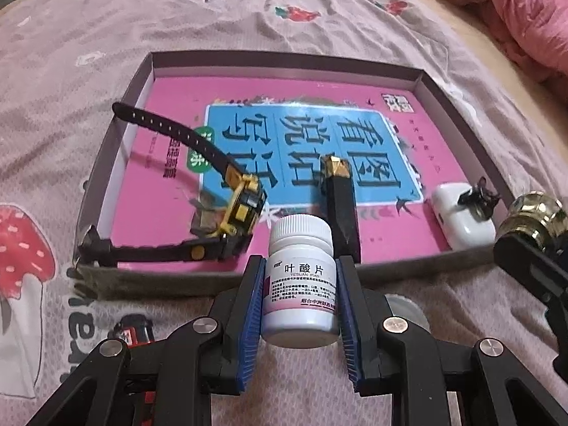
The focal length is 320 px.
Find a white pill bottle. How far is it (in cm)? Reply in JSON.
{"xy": [301, 270], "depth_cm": 10.2}
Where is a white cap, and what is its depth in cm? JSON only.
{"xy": [301, 228], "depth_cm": 11.6}
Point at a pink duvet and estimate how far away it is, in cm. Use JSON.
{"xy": [549, 20], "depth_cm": 46.8}
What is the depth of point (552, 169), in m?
0.318
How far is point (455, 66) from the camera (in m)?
0.431
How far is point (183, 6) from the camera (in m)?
0.391
